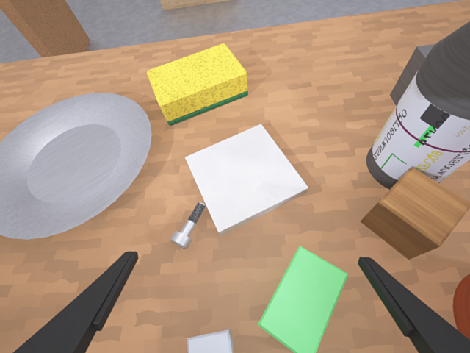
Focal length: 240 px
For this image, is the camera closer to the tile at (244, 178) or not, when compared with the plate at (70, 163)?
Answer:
Yes
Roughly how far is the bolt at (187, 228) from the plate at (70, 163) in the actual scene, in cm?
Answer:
Close to 15.2 cm.
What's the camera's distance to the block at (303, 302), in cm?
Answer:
About 12.6 cm from the camera.
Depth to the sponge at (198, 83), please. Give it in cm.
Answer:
The camera is 24.2 cm from the sponge at (198, 83).
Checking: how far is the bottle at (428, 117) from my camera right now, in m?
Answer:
Around 0.137 m.
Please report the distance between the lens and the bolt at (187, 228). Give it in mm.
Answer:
That's 186 mm.
